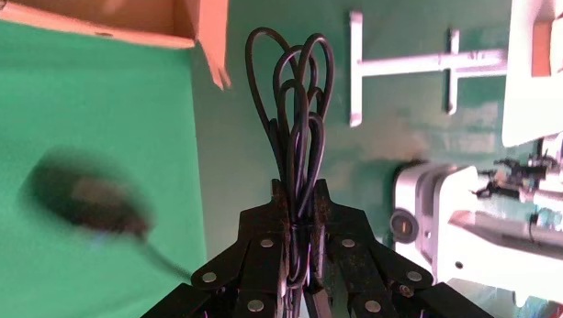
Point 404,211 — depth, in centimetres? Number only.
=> 180.2
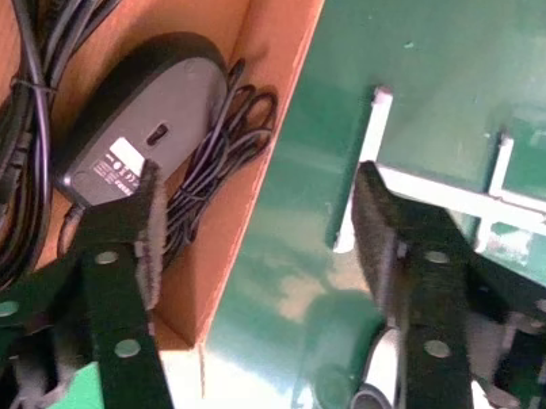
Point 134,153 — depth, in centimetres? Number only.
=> 28.1
